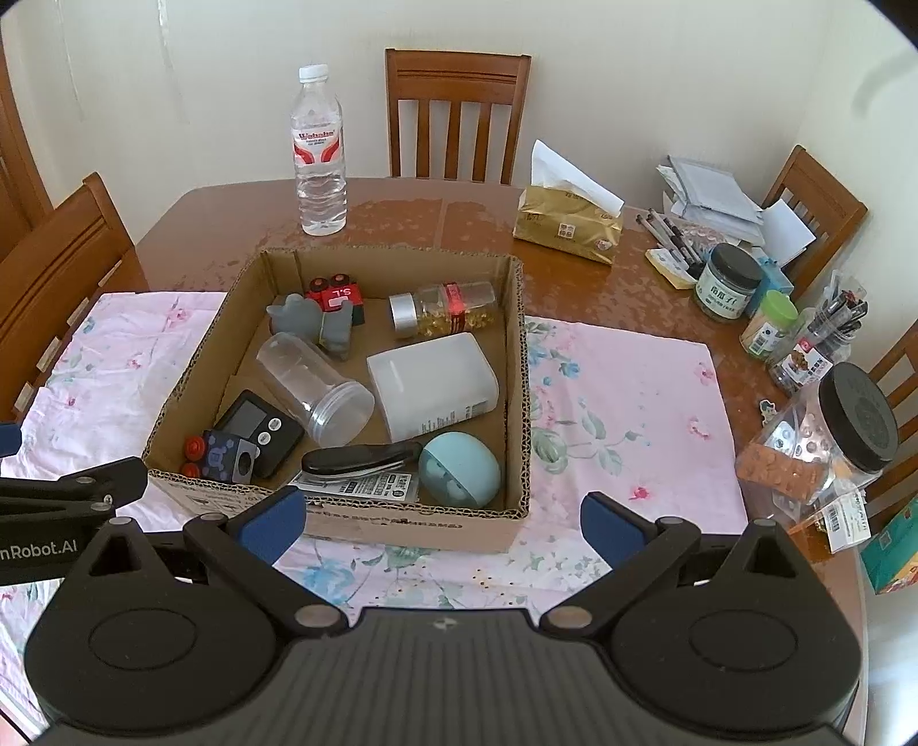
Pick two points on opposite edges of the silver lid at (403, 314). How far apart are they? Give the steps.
Physical span: about 3.7 cm
Endpoints: (400, 294), (408, 336)
Span in the image = sqrt((408 - 400)^2 + (336 - 294)^2) = 43 px
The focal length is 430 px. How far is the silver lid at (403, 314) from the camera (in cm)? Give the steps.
Depth = focal length * physical span / span in the image = 430 * 3.7 / 43 = 37.0 cm
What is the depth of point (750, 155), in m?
0.97
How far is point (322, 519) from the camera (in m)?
0.24
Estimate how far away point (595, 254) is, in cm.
48.3
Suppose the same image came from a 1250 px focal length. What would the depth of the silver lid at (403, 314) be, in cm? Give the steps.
Depth = focal length * physical span / span in the image = 1250 * 3.7 / 43 = 107.6 cm
